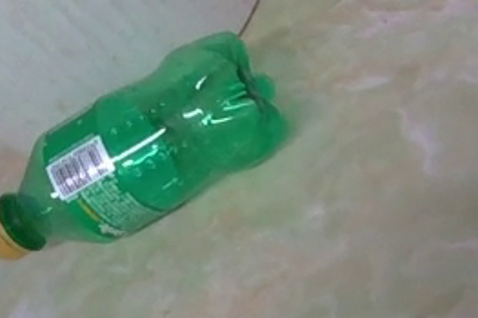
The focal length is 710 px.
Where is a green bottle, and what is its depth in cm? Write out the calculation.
Position in the image: (124, 162)
Endpoints: (94, 104), (157, 217)
Size in pixels = √((157 - 94)² + (217 - 104)²) = 129 px
True size ≈ 5.7 cm
Distance from the camera = focal length · true size / size in pixels = 710 · 5.7 / 129 = 31.4 cm
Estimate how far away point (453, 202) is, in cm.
28.4
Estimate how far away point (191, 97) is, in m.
0.300
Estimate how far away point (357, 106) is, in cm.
33.0
